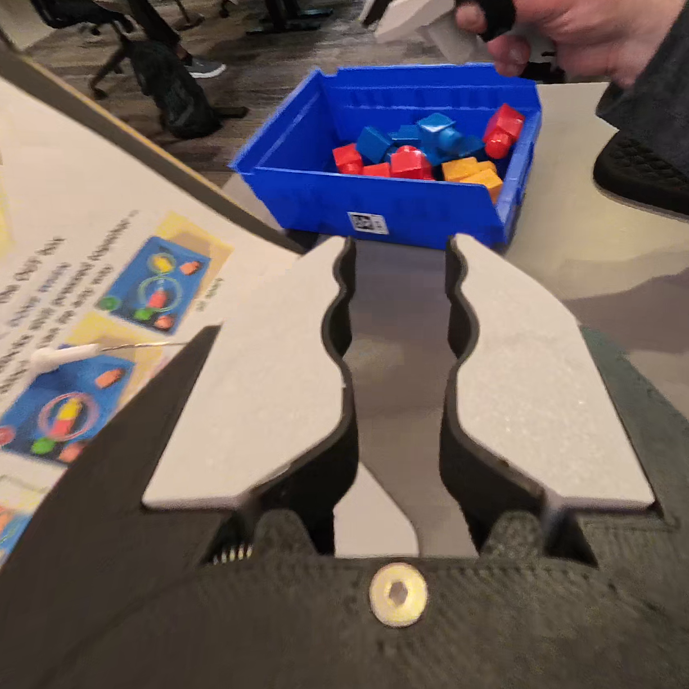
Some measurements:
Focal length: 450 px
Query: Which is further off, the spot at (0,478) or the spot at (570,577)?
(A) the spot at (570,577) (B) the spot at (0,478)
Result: (B)
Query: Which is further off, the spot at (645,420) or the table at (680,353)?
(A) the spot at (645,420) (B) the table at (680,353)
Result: (B)
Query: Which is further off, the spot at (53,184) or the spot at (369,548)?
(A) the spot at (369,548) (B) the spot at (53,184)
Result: (A)
